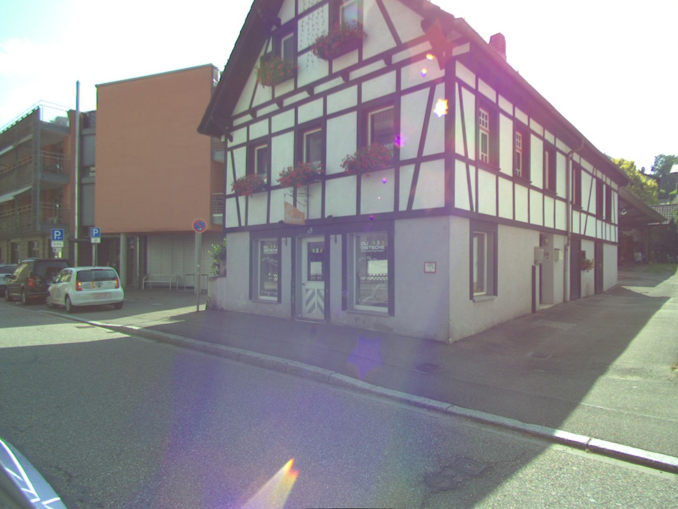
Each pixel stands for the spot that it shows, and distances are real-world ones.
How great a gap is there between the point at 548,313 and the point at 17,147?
31932 mm

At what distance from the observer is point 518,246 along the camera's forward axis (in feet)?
33.0

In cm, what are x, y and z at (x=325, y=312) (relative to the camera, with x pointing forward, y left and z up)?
(1019, 33, -136)

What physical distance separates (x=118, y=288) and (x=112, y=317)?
227 cm

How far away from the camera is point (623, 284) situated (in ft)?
62.5

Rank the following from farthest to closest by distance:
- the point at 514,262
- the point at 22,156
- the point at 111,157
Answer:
the point at 22,156, the point at 111,157, the point at 514,262

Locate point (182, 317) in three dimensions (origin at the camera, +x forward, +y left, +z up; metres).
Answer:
(12.12, 4.41, -1.75)

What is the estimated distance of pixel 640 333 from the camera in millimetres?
8253

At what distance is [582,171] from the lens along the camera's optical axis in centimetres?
1451

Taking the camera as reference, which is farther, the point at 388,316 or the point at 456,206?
the point at 388,316

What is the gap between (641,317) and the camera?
10.0 m

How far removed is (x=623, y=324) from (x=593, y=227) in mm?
7309

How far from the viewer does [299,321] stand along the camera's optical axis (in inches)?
408

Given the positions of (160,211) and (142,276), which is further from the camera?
(142,276)

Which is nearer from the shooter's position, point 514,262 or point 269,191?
point 514,262

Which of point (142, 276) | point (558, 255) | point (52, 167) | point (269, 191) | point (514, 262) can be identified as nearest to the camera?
point (514, 262)

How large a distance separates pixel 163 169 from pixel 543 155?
17089 millimetres

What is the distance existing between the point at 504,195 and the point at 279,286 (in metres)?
5.90

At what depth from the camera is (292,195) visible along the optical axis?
35.0ft

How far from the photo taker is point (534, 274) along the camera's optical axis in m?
10.8

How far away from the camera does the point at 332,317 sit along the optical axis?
966 cm

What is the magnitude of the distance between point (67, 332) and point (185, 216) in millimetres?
10619

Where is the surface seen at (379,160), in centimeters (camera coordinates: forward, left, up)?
(814, -79, 175)
